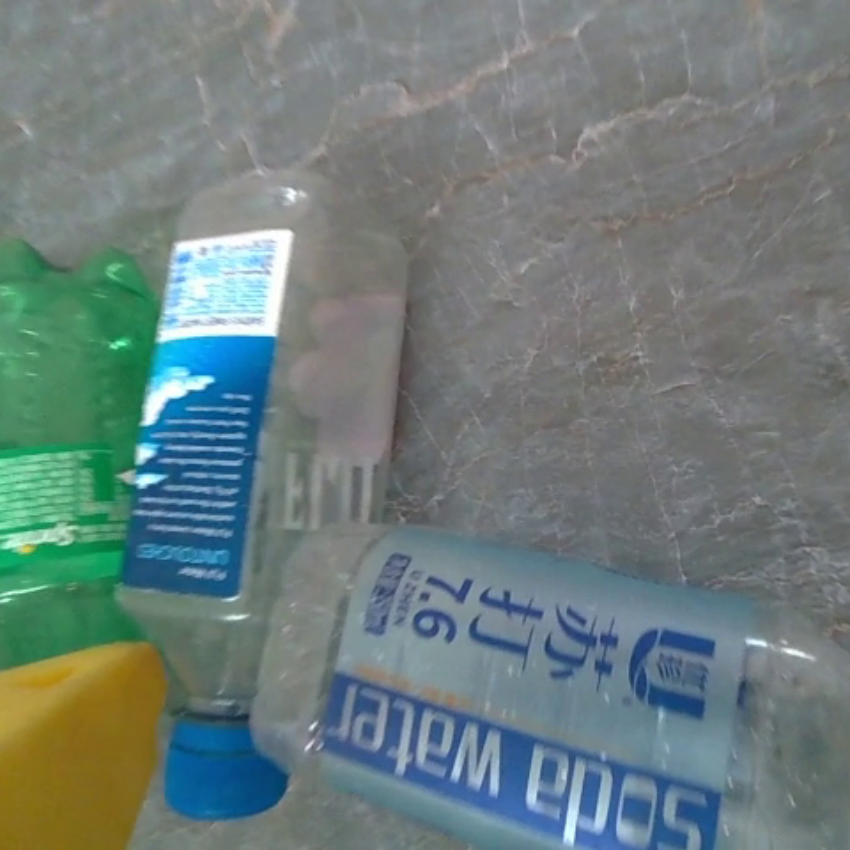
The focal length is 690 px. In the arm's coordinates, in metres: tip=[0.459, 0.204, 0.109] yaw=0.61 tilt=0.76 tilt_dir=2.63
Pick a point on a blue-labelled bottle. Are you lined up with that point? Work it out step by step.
Blue-labelled bottle: at (266, 429)
Where the gripper would land if lowered vertically: (582, 654)
Gap right in the picture ≈ -0.077 m
Gap up in the picture ≈ 0.047 m
Picture right, in the arm's axes = (cos(yaw), sin(yaw)) = (cos(0.61), sin(0.61)) = (0.820, 0.573)
Picture up, in the arm's axes = (-sin(yaw), cos(yaw)) = (-0.573, 0.820)
Move = gap right × picture right + gap up × picture up = -0.077 × (0.820, 0.573) + 0.047 × (-0.573, 0.820) = (-0.090, -0.006) m
Target = tip + move = (0.459, 0.204) + (-0.090, -0.006) = (0.369, 0.198) m
Length of the move = √((-0.090)² + (-0.006)²) = 0.090 m
Lined up (within 0.02 m)? 0.090 ≥ 0.02, so no
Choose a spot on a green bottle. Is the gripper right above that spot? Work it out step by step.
Green bottle: at (50, 344)
Where the gripper would land if lowered vertically: (582, 654)
Gap right in the picture ≈ -0.154 m
Gap up in the picture ≈ 0.077 m
Picture right, in the arm's axes = (cos(yaw), sin(yaw)) = (cos(0.61), sin(0.61)) = (0.820, 0.573)
Picture up, in the arm's axes = (-sin(yaw), cos(yaw)) = (-0.573, 0.820)
Move = gap right × picture right + gap up × picture up = -0.154 × (0.820, 0.573) + 0.077 × (-0.573, 0.820) = (-0.170, -0.025) m
Target = tip + move = (0.459, 0.204) + (-0.170, -0.025) = (0.289, 0.179) m
Length of the move = √((-0.170)² + (-0.025)²) = 0.172 m
Lined up (within 0.02 m)? 0.172 ≥ 0.02, so no
